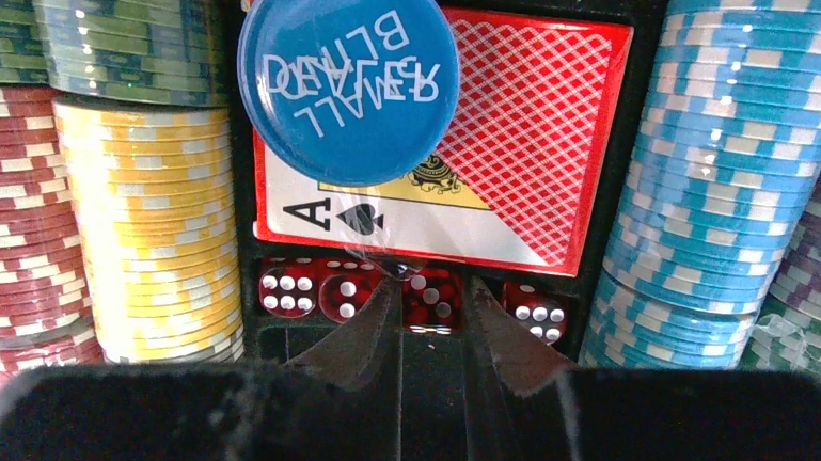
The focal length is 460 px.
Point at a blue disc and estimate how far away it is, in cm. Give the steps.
Position in the image: (347, 74)
Endpoints: (237, 80), (458, 80)
Size in pixels = 458 - 237 = 221 px
Physical size: about 5.0 cm
Distance from the camera = focal length * physical size / size in pixels = 460 * 5.0 / 221 = 10.4 cm
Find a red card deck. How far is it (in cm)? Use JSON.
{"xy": [512, 154], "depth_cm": 11.6}
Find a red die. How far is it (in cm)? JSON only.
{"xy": [433, 299], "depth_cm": 13.5}
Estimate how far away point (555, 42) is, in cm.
10.6
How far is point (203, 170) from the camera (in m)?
0.12
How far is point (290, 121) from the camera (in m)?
0.11
